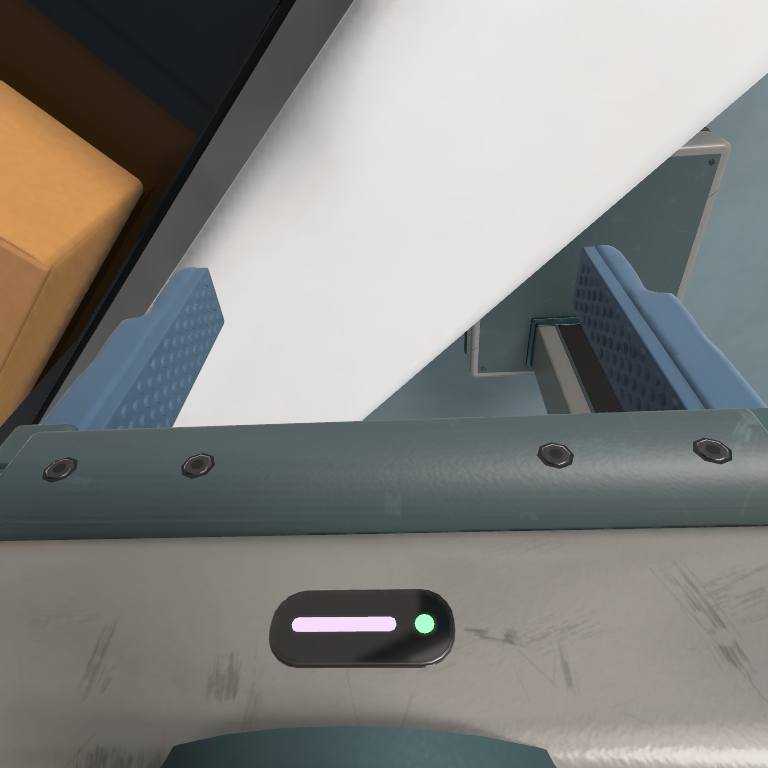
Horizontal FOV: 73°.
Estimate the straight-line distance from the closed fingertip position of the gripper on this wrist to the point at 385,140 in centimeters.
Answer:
17.6

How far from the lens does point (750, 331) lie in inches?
55.04

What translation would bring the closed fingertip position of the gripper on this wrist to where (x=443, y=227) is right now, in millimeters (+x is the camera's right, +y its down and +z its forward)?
(35, -69, 169)

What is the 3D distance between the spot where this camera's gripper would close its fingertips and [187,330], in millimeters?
62

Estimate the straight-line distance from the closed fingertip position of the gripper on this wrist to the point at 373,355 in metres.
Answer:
0.23

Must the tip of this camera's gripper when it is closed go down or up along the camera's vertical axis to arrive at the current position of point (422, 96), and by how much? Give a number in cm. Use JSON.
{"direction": "up", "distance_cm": 12.7}

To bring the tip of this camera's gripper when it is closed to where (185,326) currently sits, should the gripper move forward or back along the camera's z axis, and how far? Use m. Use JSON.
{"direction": "back", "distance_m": 0.021}

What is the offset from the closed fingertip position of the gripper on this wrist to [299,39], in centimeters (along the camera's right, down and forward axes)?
(-4.3, -13.5, 8.7)

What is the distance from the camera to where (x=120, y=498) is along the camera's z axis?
0.07m

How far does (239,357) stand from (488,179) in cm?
22.0

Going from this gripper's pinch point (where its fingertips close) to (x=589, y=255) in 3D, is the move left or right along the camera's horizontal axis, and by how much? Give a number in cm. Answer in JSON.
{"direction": "right", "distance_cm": 5.5}

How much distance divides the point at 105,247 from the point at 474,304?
0.24m

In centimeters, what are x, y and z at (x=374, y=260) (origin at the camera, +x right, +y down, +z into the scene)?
(-0.6, -8.2, 34.6)

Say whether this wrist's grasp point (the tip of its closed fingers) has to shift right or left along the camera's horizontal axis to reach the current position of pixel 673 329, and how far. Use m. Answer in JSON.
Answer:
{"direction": "right", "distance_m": 0.061}

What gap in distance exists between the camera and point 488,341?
3.749 ft

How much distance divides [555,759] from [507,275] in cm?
33.0

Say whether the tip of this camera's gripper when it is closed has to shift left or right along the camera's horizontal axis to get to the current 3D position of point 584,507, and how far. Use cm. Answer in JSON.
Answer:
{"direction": "right", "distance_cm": 2.2}

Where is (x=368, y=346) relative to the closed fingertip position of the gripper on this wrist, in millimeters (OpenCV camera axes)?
(-14, 2, 229)

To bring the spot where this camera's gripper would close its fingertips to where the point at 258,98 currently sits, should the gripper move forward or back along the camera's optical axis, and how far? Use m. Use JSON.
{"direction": "forward", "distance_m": 0.104}

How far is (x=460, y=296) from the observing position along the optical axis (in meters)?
0.36
